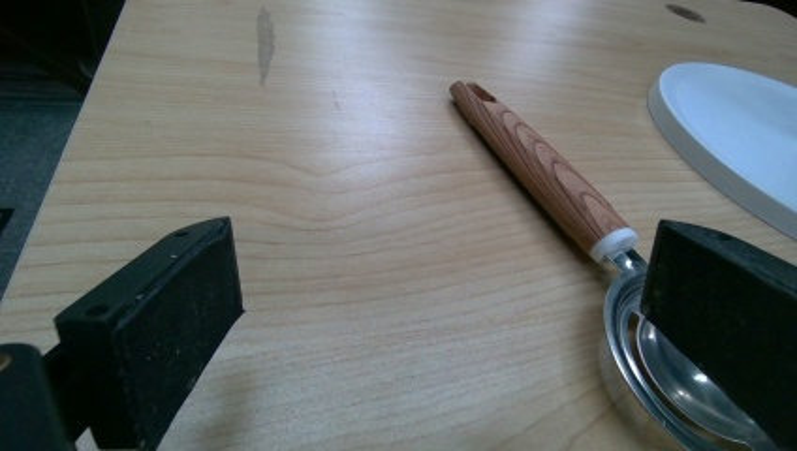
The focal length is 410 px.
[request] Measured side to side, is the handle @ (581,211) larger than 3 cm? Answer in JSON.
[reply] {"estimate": false}
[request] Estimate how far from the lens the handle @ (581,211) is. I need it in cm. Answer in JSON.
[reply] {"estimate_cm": 16.0}
